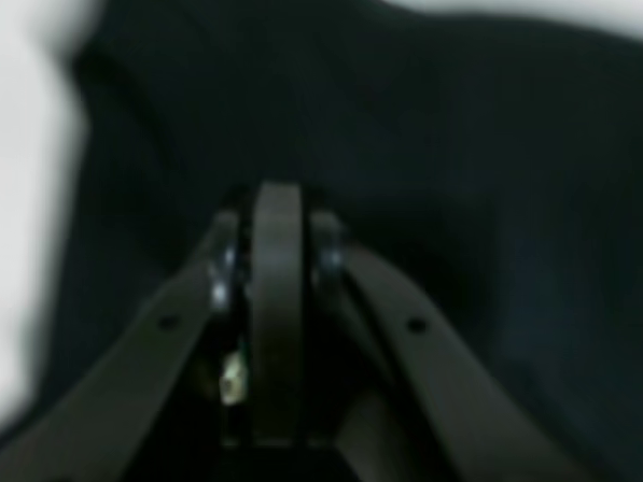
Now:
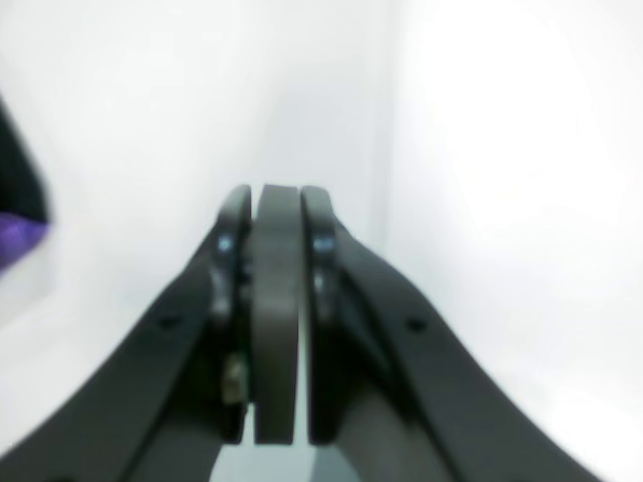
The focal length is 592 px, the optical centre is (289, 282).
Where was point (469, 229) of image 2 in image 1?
out of view
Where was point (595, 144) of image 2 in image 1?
out of view
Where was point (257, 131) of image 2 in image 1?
out of view
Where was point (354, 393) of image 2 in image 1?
on the gripper
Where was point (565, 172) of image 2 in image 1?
out of view
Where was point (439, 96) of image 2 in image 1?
out of view
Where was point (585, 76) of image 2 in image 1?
out of view
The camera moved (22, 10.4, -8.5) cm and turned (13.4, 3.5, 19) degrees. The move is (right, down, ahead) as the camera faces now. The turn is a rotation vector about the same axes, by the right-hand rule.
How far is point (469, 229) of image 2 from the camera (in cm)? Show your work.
Same point in image 1: out of view, so can't triangulate
Depth ≈ 19.0 cm
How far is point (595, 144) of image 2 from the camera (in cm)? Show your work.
Same point in image 1: out of view, so can't triangulate
Depth ≈ 17.9 cm
